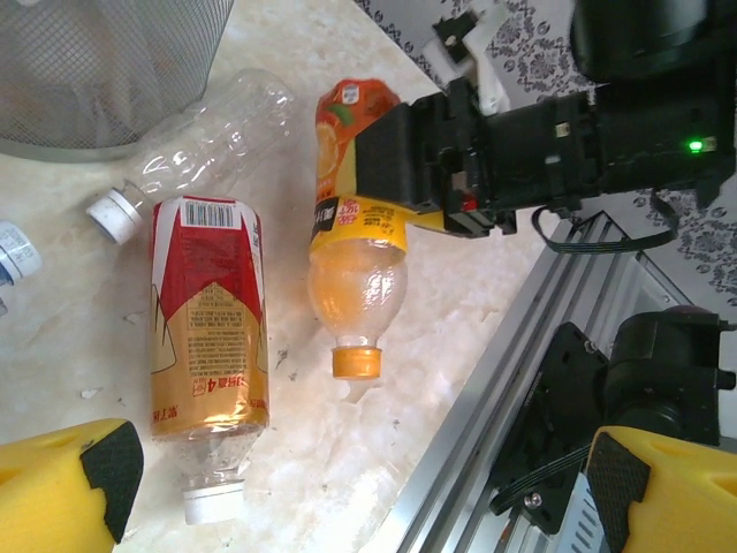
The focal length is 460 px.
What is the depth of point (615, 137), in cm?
21.5
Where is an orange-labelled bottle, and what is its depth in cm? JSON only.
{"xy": [357, 277], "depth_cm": 26.8}
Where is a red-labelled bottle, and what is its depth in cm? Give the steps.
Pixel: (207, 333)
Endpoints: (207, 197), (211, 521)
Size in the image = sqrt((211 - 207)^2 + (521 - 197)^2) = 324 px
Physical size ≈ 17.8 cm
Depth = focal length * physical size / size in the image = 460 * 17.8 / 324 = 25.3 cm
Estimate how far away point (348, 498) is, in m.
0.304
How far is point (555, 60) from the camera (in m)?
0.529
